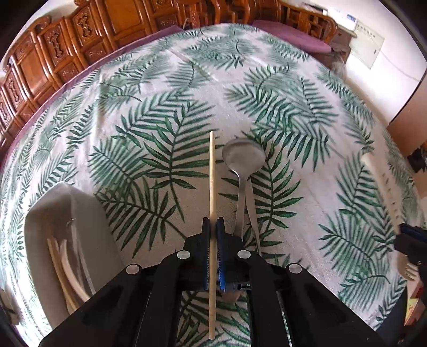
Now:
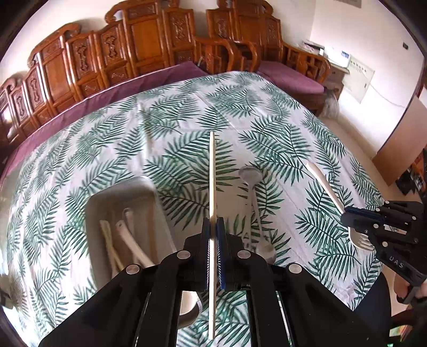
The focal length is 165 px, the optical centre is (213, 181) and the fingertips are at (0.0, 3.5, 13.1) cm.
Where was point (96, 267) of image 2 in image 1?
[45, 302]
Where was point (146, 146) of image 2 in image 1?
[96, 126]
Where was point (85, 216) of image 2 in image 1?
[26, 237]
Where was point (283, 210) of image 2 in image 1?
[301, 218]
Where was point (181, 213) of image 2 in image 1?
[129, 230]
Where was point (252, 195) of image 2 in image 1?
[247, 193]
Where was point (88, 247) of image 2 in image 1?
[33, 277]
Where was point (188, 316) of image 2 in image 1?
out of view
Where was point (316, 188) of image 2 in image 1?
[349, 174]
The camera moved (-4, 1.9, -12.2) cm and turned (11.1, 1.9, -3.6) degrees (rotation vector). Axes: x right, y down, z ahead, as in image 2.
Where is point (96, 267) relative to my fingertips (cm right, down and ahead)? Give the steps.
In image 1: (45, 302)
Lens distortion: too large to triangulate
Depth ≈ 15.2 cm
Right of the camera ≈ -15.3 cm
Down from the camera ≈ 11.3 cm
Offset = (right, down, depth) - fingertips = (-15.3, 11.3, 15.2) - (0.0, 3.5, 13.1) = (-15.3, 7.8, 2.1) cm
Between the fingers? no
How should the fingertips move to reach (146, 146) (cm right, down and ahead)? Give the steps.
In image 1: (96, 126)
Lens distortion: too large to triangulate
Depth ≈ 32.7 cm
Right of the camera ≈ -14.2 cm
Down from the camera ≈ -7.6 cm
Offset = (right, down, depth) - fingertips = (-14.2, -7.6, 32.7) - (0.0, 3.5, 13.1) = (-14.2, -11.1, 19.6) cm
Between the fingers? no
